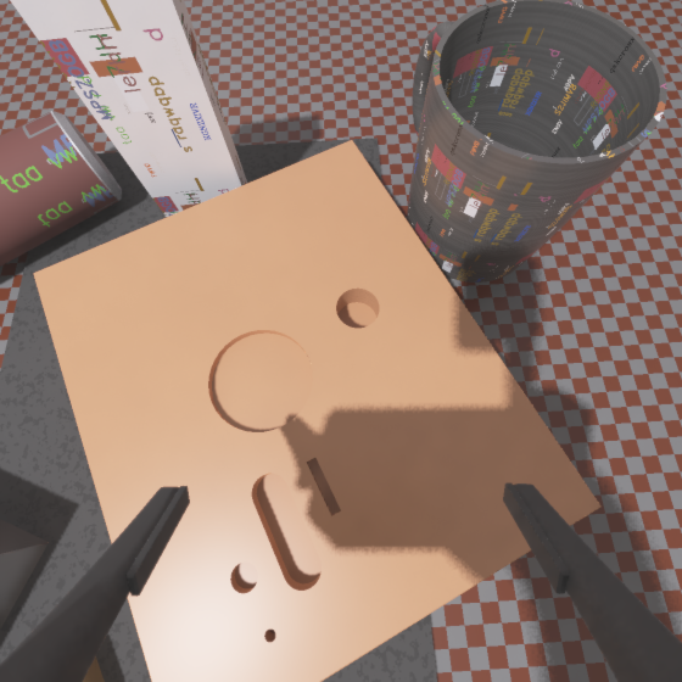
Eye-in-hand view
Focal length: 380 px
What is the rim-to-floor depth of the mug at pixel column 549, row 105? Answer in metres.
0.095
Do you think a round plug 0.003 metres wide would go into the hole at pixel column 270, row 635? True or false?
true
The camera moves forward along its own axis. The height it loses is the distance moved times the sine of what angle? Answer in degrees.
72
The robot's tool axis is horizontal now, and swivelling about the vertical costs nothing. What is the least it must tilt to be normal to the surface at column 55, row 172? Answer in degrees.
41
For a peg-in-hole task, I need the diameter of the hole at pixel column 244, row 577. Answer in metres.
0.011
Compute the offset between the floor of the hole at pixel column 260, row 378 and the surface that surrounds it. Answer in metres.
0.005
